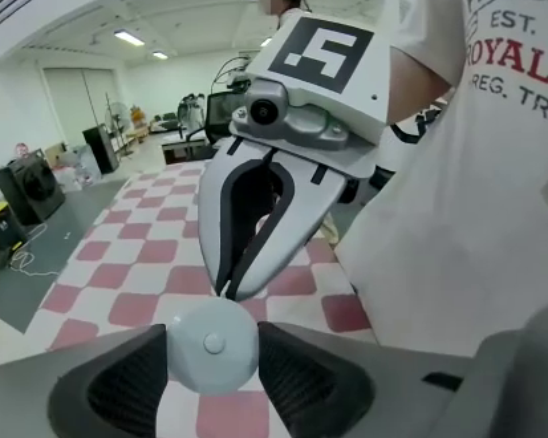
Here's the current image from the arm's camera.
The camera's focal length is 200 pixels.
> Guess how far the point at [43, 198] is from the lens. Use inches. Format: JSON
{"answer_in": 55.6}
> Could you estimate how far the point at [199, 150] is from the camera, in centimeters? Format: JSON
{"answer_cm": 210.9}
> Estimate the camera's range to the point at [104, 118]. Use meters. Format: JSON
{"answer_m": 3.735}
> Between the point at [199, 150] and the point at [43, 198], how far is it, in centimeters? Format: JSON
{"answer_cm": 216.9}
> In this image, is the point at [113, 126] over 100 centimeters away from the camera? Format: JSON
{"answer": true}
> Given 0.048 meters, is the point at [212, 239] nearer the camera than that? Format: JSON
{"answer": false}
